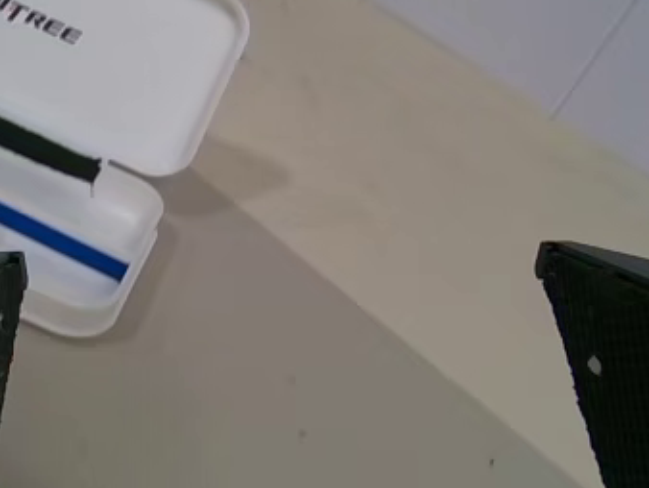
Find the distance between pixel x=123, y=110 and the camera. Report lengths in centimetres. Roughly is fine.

approximately 30cm

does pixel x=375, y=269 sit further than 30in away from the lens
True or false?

false

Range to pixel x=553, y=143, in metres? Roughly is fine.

approximately 0.63m

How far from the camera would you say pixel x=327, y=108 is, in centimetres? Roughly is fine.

approximately 50cm

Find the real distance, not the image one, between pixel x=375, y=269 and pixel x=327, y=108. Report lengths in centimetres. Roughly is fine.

approximately 16cm

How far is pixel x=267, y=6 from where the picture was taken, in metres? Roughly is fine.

approximately 0.61m

